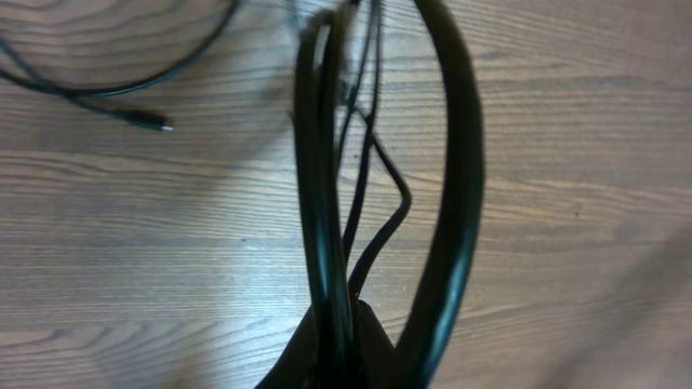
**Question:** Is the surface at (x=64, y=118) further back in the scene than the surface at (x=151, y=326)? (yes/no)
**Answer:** No.

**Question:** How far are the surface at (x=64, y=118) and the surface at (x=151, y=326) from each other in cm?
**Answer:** Roughly 19.7 cm.

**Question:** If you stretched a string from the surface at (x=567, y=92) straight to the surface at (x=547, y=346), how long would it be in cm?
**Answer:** Roughly 34.6 cm.

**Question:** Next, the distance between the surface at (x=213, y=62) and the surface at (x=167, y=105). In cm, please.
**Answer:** Roughly 4.9 cm.

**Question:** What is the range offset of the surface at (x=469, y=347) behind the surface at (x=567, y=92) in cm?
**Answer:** Roughly 9.6 cm.

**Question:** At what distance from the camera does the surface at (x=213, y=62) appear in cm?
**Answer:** Roughly 26.6 cm.

